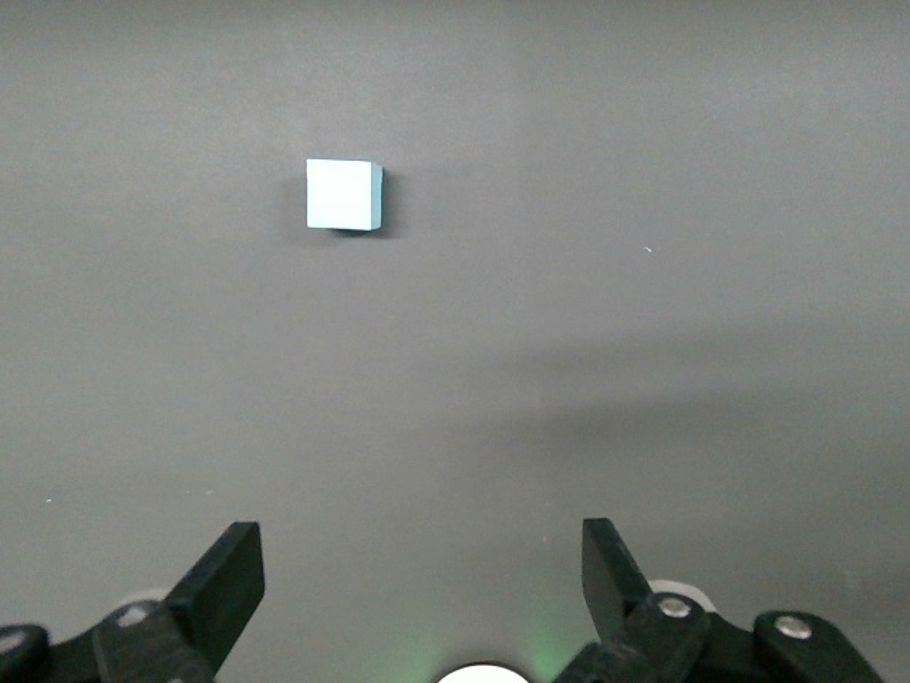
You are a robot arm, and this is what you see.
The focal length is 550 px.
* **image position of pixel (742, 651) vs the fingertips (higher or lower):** lower
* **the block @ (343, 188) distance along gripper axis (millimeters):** 337
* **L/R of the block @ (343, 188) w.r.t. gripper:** left
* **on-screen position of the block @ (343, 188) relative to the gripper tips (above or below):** above
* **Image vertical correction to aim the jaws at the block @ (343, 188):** up
